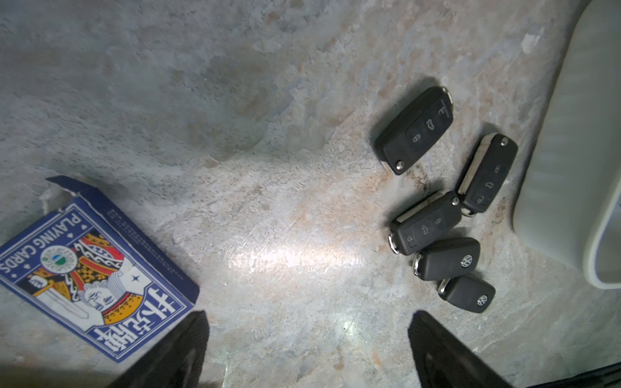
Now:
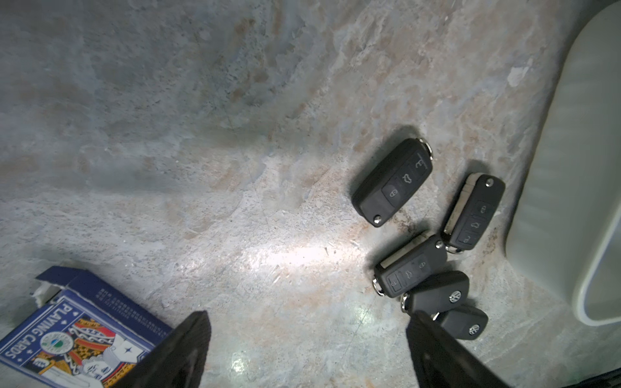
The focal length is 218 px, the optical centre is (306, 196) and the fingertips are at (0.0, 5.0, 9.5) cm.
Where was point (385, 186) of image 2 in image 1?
[409, 128]
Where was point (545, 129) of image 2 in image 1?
[553, 99]
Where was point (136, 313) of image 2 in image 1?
[146, 243]
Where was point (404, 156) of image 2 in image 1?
[429, 100]
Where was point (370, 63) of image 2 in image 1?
[399, 7]
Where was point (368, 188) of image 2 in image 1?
[393, 130]
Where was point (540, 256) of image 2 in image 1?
[550, 220]
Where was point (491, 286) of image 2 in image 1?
[497, 260]
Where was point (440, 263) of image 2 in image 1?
[454, 223]
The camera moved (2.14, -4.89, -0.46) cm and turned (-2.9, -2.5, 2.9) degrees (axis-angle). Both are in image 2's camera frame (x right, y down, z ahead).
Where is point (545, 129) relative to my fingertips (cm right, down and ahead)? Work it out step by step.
Same point in image 1: (553, 99)
Lens distortion: small
With the camera's turn undone = (553, 99) rotated by (2.9, 2.5, -2.9) degrees = (577, 66)
Shift in y = 66 − 129 = -63 px
Pixels from centre = 66 − 196 = -130 px
Depth = (focal length × move down − pixels from centre × move ahead) ÷ shift = (218 × (-4.89) − (-130) × (-0.46)) ÷ (-63) = (-1066.02 − 59.8) ÷ (-63) = -1125.82 ÷ (-63) = 17.9 cm
Right of the camera ≈ 19.7 cm
Down from the camera ≈ -5.2 cm
Offset = (right, down, depth) − fingertips = (19.7, -5.2, 17.9) − (0.0, 5.0, 9.5) = (19.7, -10.2, 8.4) cm
Between the fingers? no
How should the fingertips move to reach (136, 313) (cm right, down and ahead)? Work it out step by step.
Same point in image 1: (146, 243)
Lens distortion: small
With the camera's turn undone = (146, 243) rotated by (2.9, 2.5, -2.9) degrees = (164, 238)
Shift in y = 238 − 313 = -75 px
Pixels from centre = 238 − 196 = 42 px
Depth = (focal length × move down − pixels from centre × move ahead) ÷ shift = (218 × (-4.89) − 42 × (-0.46)) ÷ (-75) = (-1066.02 − (-19.32)) ÷ (-75) = -1046.7 ÷ (-75) = 14.0 cm
Right of the camera ≈ -11.0 cm
Down from the camera ≈ 7.1 cm
Offset = (right, down, depth) − fingertips = (-11.0, 7.1, 14.0) − (0.0, 5.0, 9.5) = (-11.0, 2.1, 4.5) cm
Between the fingers? no
